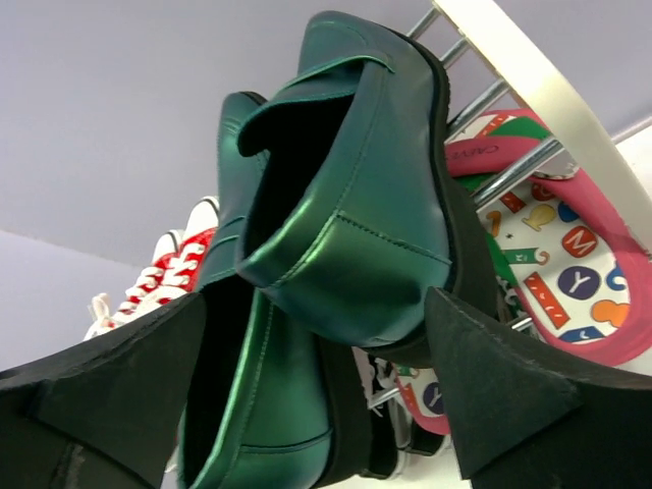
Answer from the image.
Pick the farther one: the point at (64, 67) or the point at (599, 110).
the point at (599, 110)
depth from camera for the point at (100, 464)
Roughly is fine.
8 cm
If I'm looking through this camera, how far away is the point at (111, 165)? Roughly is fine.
53 cm
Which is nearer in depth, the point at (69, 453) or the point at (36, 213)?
the point at (69, 453)
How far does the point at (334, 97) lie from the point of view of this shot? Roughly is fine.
20 cm
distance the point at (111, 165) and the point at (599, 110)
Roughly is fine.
63 cm
